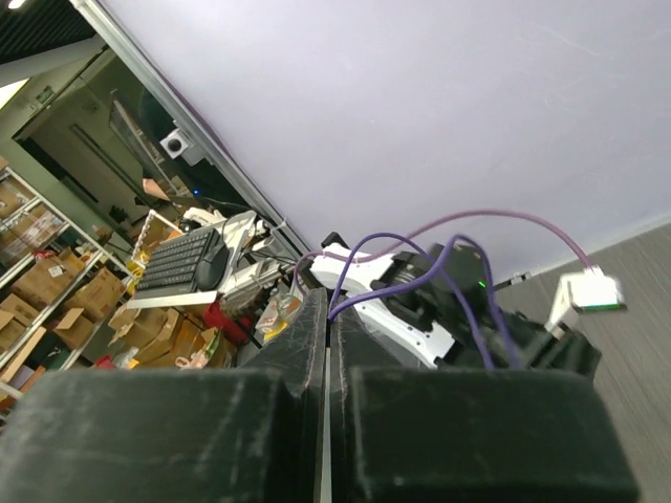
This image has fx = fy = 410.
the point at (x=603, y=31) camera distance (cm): 60.4
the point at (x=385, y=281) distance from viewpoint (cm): 51.7
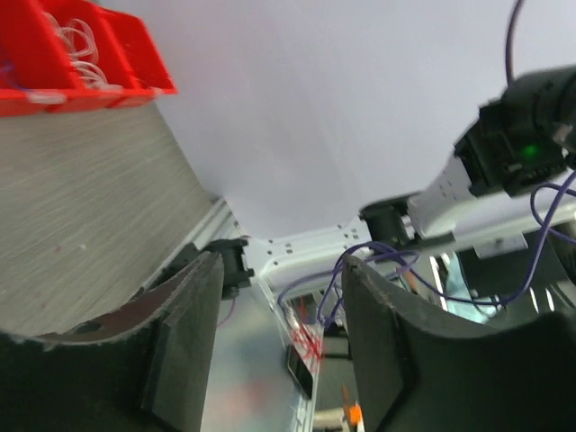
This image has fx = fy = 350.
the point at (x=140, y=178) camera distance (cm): 60.6
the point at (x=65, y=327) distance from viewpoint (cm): 39.9
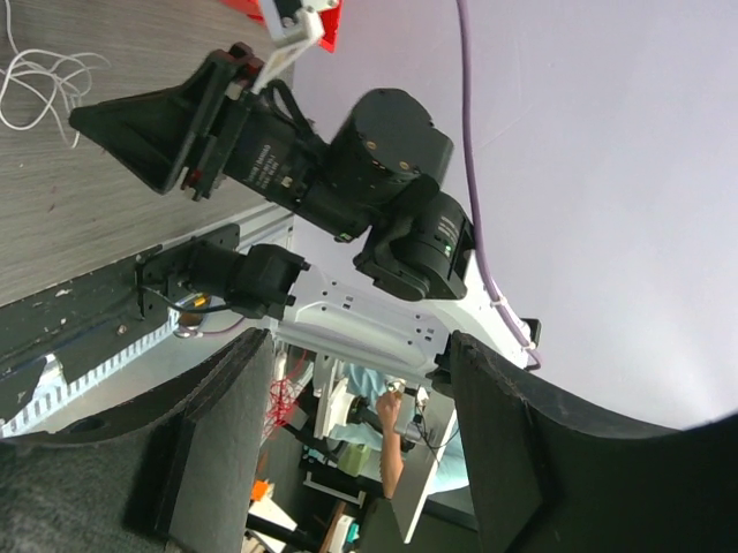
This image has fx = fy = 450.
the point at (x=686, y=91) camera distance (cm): 63.6
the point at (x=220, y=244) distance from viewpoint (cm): 62.5
